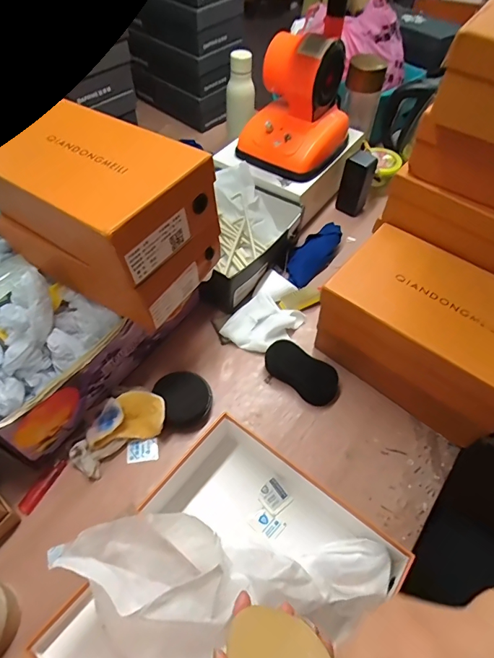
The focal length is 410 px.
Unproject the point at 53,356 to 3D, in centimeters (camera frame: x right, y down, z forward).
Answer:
(-27.2, 3.8, 57.8)

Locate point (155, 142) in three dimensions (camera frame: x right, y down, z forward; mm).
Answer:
(-112, -230, 505)

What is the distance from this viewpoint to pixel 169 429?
2.088 feet

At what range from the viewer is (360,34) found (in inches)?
37.52

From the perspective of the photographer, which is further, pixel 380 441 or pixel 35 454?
pixel 380 441

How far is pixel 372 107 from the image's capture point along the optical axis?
2.990 feet

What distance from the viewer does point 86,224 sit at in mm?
438

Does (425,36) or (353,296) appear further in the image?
(425,36)

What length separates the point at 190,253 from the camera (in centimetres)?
55.4

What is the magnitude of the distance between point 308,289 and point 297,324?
0.068m

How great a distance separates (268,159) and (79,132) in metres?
0.401

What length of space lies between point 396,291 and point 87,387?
46.0 centimetres

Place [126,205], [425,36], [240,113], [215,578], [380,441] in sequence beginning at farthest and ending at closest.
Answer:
[425,36] > [240,113] > [380,441] > [126,205] > [215,578]

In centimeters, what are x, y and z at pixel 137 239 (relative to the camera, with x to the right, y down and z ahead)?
(-12.3, -10.1, 46.0)

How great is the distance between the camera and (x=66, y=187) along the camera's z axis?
1.572 feet

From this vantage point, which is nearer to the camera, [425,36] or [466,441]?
[466,441]

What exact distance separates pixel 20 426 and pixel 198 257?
315 millimetres

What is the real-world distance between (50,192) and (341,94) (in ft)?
2.352

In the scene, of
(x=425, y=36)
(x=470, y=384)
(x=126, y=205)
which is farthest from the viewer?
(x=425, y=36)

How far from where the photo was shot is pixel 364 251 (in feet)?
1.981

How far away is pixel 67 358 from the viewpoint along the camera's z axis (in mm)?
575

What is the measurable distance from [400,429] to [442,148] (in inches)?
16.07

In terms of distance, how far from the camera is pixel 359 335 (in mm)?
602
